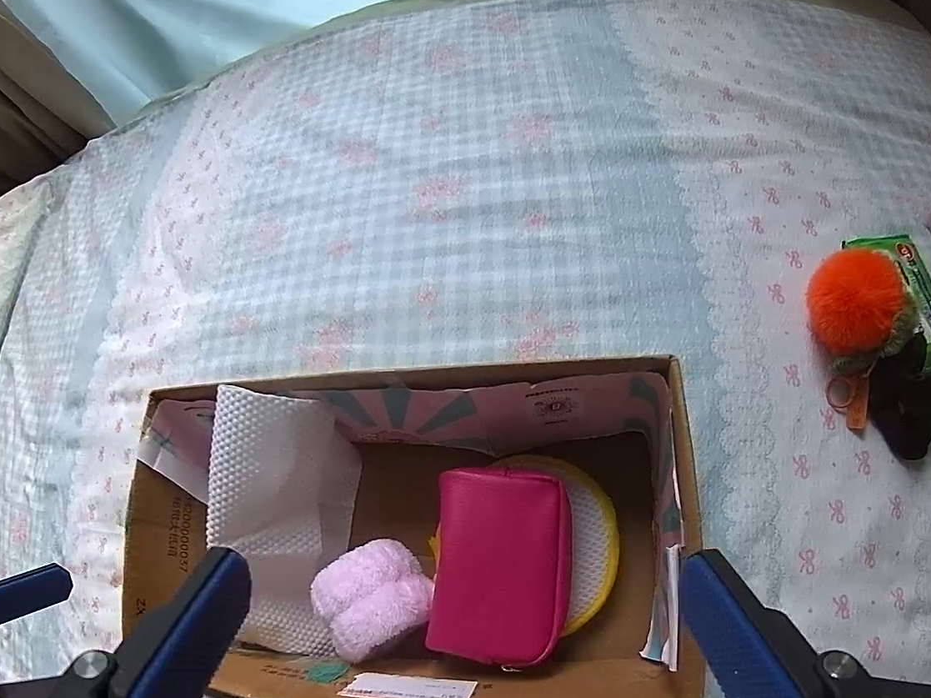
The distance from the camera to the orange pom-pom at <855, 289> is 23.6 cm.
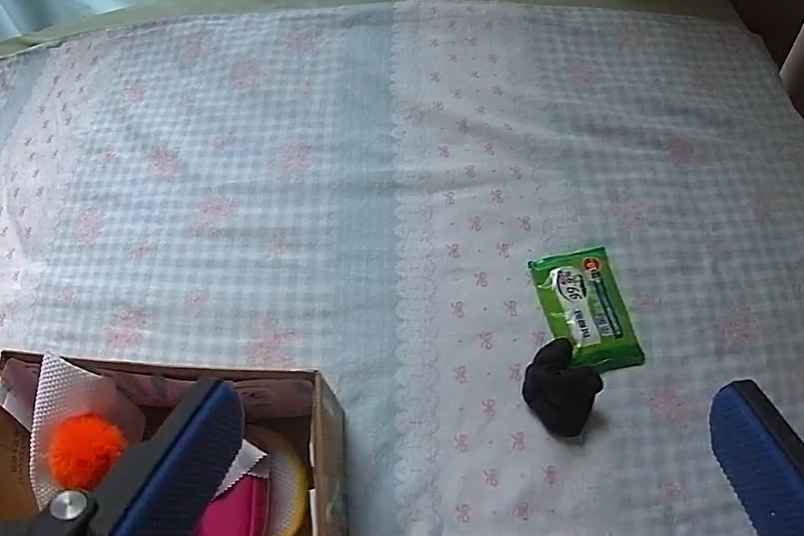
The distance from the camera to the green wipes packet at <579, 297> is 49.9 cm.
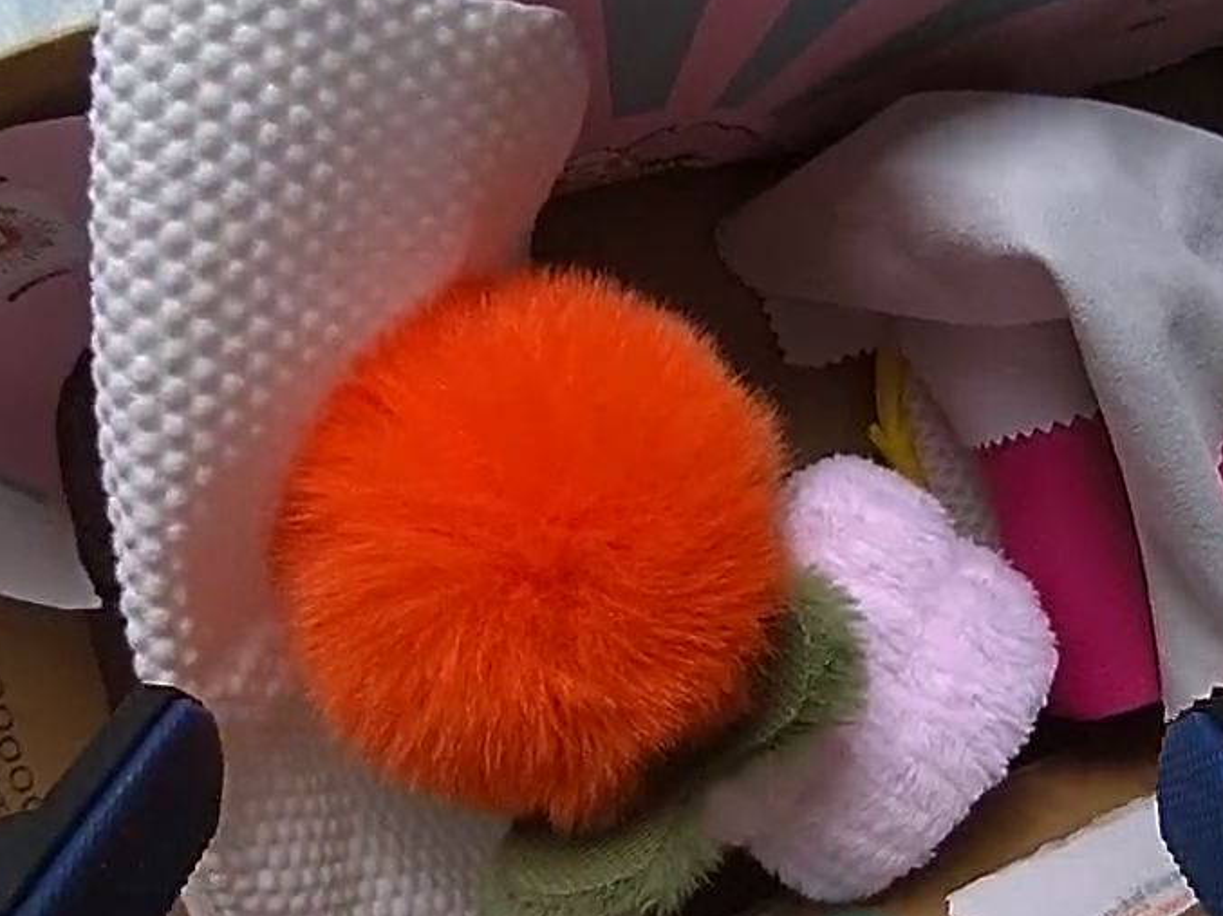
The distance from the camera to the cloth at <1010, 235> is 16.1 cm.
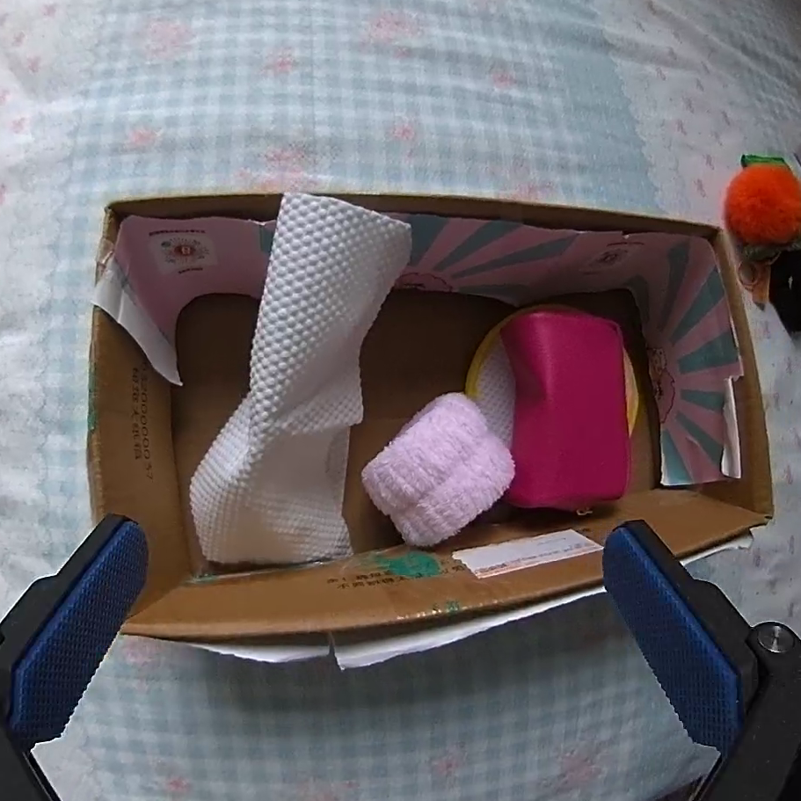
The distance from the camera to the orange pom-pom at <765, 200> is 33.6 cm.
